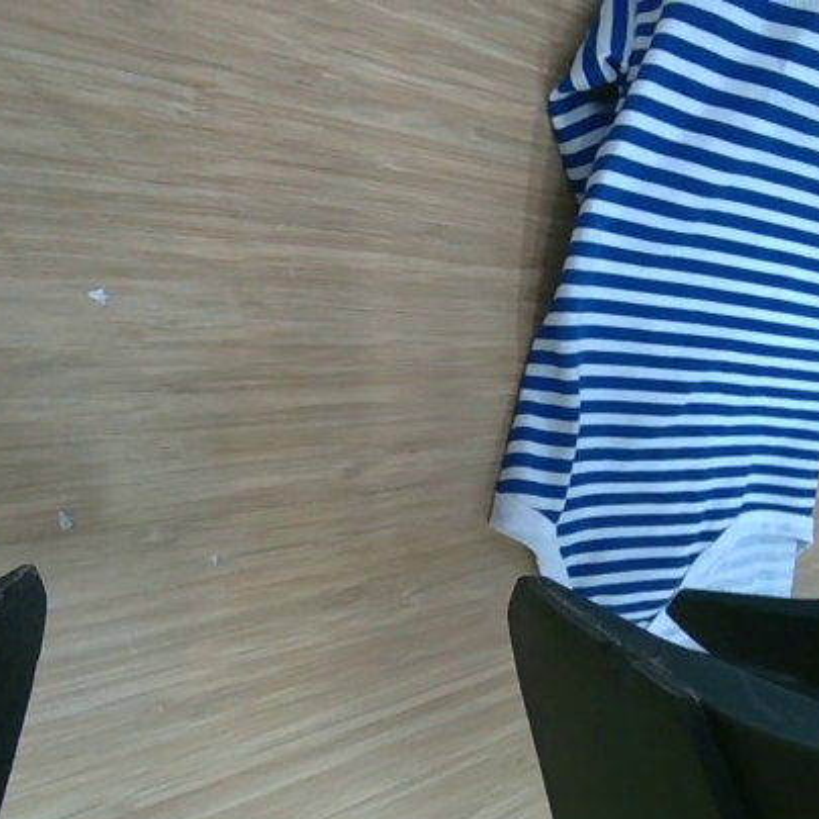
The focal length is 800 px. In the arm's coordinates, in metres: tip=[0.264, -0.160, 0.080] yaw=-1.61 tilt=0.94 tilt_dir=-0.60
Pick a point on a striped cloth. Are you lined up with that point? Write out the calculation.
Striped cloth: pixel (718, 126)
Spot straight below the gripper: (126, 534)
Error right in the image ≈ 0.209 m
Error up in the image ≈ 0.131 m
Image right, in the arm's axes = (cos(yaw), sin(yaw)) = (cos(-1.61), sin(-1.61)) = (-0.039, -0.999)
Image up, in the arm's axes = (-sin(yaw), cos(yaw)) = (0.999, -0.039)
Move = error right * image right + error up * image up = 0.209 * (-0.039, -0.999) + 0.131 * (0.999, -0.039) = (0.123, -0.214) m
Goal = tip + move = (0.264, -0.160) + (0.123, -0.214) = (0.387, -0.374) m
Length of the move = sqrt(0.123^2 + (-0.214)^2) = 0.247 m
Lined up (within 0.02 m)? 0.247 >= 0.02, so no
